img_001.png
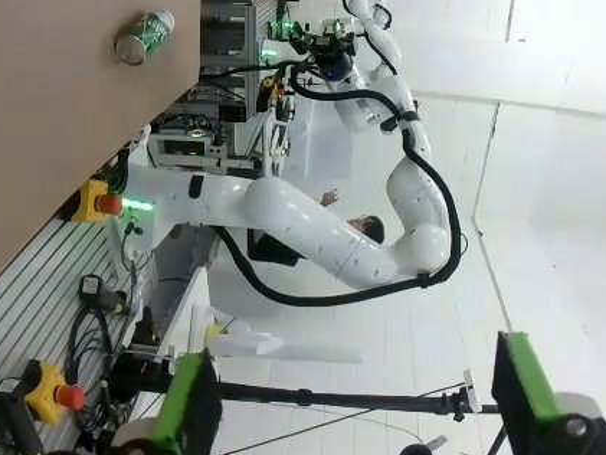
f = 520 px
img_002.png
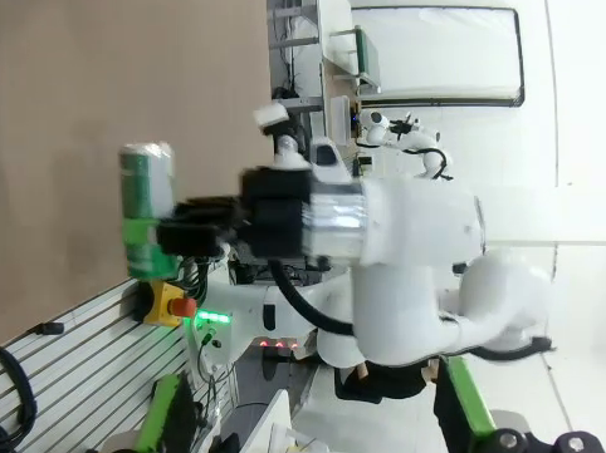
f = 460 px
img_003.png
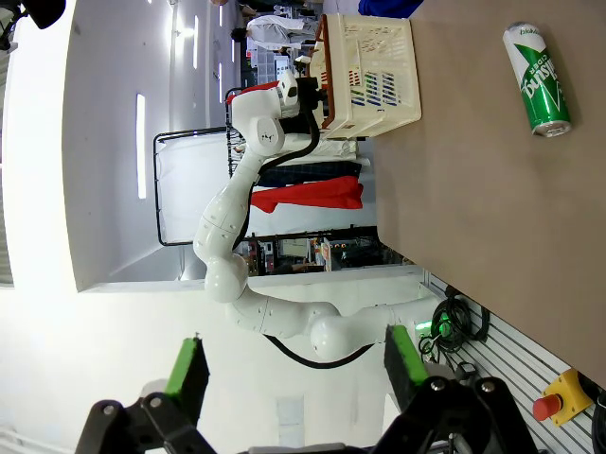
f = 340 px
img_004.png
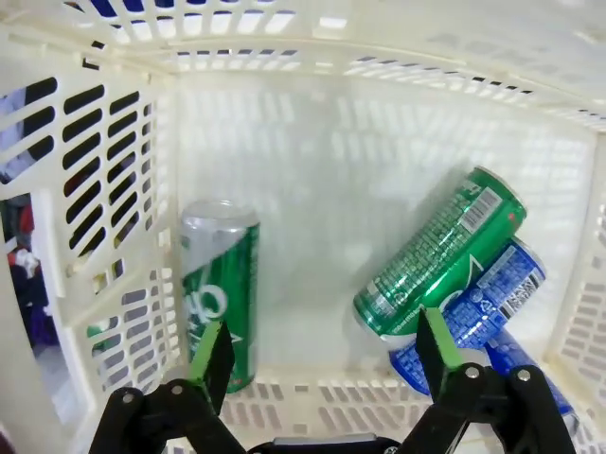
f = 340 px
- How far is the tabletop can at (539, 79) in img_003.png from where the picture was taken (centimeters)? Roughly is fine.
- 28 centimeters
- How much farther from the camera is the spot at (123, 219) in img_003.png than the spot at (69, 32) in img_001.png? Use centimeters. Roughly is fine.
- 224 centimeters
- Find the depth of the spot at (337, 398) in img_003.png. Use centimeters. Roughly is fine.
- 198 centimeters
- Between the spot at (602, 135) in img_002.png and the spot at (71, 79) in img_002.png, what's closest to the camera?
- the spot at (71, 79) in img_002.png
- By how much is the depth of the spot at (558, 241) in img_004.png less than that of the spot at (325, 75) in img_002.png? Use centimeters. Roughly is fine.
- 220 centimeters
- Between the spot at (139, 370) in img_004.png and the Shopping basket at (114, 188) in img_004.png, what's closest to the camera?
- the Shopping basket at (114, 188) in img_004.png
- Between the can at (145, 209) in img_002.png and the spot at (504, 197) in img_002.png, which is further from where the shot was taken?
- the spot at (504, 197) in img_002.png
